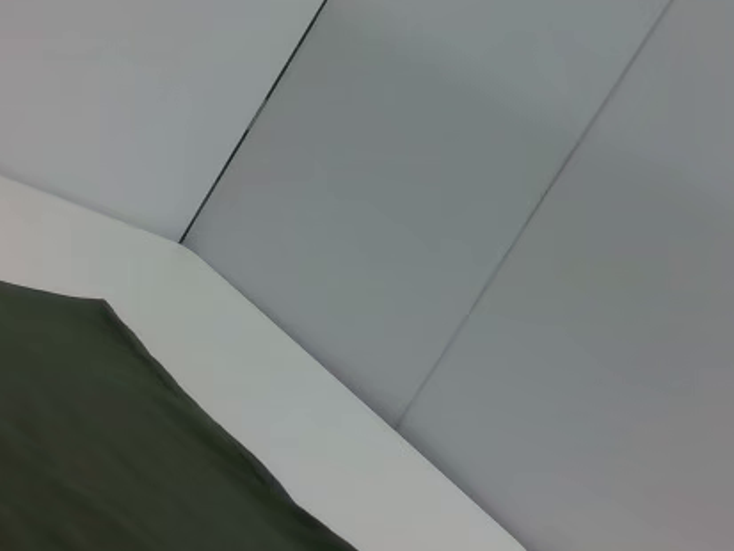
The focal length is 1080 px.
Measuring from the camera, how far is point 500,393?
1011 mm

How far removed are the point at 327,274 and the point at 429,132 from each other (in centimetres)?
18.3

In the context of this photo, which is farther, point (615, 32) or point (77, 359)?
point (615, 32)

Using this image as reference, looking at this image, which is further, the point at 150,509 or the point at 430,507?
the point at 430,507

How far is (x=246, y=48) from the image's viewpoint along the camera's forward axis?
1178mm

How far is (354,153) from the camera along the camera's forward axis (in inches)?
45.52

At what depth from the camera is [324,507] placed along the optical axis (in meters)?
0.759

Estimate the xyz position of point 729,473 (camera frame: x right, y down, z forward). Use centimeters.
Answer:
(28.7, 15.7, 88.8)

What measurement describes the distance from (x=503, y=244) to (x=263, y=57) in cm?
36.3

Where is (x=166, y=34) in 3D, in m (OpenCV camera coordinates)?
(-0.206, -0.248, 1.097)

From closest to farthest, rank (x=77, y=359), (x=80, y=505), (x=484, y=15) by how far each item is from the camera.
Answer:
(x=80, y=505) < (x=77, y=359) < (x=484, y=15)

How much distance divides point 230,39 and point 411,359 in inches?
15.66

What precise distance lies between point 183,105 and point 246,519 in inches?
24.53

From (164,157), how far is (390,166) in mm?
251

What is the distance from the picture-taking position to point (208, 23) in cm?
112.5

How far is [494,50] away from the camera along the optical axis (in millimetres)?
1091

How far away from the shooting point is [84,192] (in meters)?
1.123

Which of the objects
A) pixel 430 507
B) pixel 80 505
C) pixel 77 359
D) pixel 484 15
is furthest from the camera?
pixel 484 15

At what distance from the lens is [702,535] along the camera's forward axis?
88.9 cm

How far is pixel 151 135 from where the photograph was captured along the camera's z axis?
1149 millimetres

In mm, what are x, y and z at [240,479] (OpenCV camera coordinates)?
(-80, 129, 689)

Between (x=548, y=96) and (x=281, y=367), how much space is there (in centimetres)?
36.4

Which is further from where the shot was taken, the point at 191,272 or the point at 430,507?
the point at 191,272
